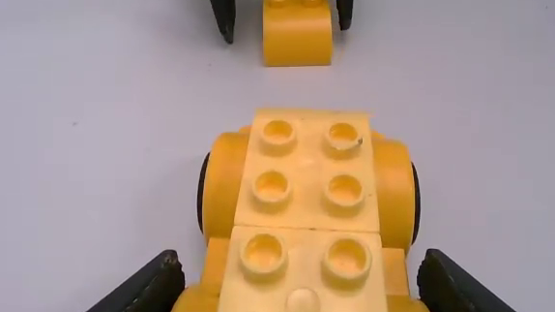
Pushing the car to the yellow block at (297,36) moves it, in depth from the camera, farther
Sliding the car over to the yellow block at (297,36) would move it in the image in this vertical direction: up.
